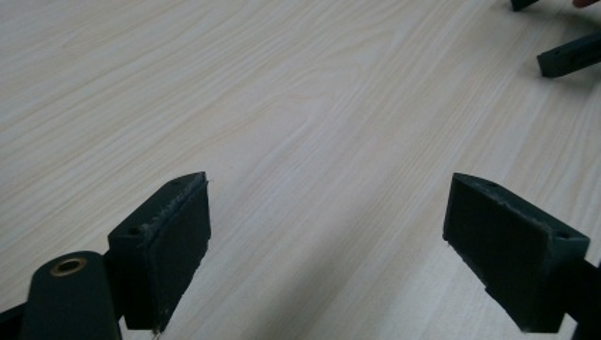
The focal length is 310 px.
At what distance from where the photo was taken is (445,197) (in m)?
0.185

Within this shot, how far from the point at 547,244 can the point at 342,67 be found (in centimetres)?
20.1

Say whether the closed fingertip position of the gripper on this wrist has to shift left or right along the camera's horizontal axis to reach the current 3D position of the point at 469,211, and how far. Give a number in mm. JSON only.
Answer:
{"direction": "right", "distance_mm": 38}

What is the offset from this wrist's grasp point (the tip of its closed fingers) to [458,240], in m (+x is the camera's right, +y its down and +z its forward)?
(0.037, 0.013, -0.023)

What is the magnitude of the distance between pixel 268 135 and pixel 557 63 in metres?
0.224

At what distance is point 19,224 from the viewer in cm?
16.4

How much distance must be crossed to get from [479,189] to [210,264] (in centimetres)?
12.8

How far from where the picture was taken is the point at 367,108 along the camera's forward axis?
21.8cm

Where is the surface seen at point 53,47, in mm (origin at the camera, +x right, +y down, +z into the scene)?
(-193, -96, 238)

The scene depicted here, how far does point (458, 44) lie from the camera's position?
263 millimetres

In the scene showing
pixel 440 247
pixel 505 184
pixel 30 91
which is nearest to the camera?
pixel 440 247

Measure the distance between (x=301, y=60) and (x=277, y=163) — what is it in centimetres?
9.8

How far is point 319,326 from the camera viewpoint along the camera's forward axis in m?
0.146

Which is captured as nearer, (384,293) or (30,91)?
(384,293)

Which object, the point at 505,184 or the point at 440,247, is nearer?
the point at 440,247

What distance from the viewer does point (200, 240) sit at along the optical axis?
0.088m

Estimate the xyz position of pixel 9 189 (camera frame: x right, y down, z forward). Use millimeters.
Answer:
(-166, 11, 174)

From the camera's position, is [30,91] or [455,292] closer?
[455,292]

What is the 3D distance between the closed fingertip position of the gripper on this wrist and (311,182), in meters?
0.072

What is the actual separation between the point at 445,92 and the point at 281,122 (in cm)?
12.8

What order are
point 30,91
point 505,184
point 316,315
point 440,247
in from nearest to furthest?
point 316,315
point 440,247
point 505,184
point 30,91

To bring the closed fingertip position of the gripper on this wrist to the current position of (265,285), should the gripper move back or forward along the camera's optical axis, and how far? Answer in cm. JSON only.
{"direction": "forward", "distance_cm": 4.0}

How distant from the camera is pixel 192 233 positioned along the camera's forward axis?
0.082 m

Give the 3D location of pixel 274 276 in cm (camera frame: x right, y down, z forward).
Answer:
(-1.3, 5.4, 15.6)

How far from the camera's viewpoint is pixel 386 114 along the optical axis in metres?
0.217

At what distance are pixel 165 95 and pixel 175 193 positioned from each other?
0.528 feet

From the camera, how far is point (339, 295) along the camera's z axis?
0.153m
